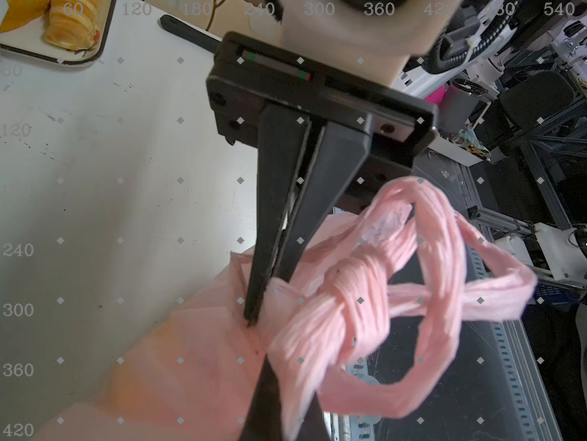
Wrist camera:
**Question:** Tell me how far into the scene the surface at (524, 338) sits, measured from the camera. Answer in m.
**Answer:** 0.603

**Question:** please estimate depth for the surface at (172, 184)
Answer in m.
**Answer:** 0.364

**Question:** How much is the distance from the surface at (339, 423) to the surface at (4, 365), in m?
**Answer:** 0.362

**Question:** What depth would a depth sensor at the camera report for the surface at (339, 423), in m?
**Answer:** 0.350

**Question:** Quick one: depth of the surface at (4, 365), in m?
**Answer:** 0.233

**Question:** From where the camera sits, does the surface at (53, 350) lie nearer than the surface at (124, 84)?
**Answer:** Yes

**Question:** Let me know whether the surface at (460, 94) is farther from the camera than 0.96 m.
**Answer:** No

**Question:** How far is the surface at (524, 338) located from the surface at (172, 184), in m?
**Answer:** 0.771

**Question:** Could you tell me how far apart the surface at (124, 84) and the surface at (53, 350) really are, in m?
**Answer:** 0.335

